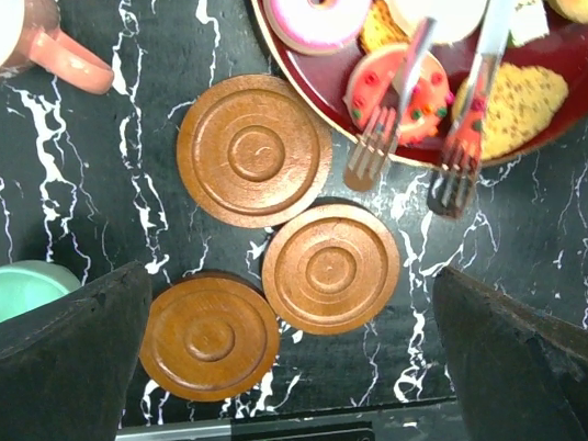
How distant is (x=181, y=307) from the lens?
0.36 metres

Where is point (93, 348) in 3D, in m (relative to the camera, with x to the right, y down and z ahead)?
(-0.045, 0.029, 0.108)

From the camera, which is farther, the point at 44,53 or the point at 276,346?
the point at 276,346

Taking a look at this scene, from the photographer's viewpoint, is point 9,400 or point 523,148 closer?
point 9,400

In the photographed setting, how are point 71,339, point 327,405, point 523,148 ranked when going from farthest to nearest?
point 327,405, point 523,148, point 71,339

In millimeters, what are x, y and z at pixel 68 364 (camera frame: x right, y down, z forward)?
(-45, 29, 96)

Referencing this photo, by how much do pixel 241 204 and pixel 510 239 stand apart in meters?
0.23

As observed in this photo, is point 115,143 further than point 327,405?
No

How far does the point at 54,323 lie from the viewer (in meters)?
0.09

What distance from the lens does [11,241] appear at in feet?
1.11

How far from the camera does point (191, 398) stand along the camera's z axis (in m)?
0.39

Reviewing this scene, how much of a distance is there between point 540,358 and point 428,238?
0.31m

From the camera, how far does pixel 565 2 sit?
0.992 feet

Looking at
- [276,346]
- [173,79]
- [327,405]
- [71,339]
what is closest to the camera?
[71,339]

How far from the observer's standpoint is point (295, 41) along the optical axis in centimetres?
29.9

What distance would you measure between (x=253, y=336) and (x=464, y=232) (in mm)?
190

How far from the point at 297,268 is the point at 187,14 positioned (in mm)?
196

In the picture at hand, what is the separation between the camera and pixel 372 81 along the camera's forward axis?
306 millimetres

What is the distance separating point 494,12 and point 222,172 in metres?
0.20

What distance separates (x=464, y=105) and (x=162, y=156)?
0.678 feet

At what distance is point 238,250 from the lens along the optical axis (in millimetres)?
365

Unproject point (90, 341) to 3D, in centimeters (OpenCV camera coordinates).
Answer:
(-4.5, 2.7, 10.6)

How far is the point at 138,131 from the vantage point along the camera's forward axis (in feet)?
1.08
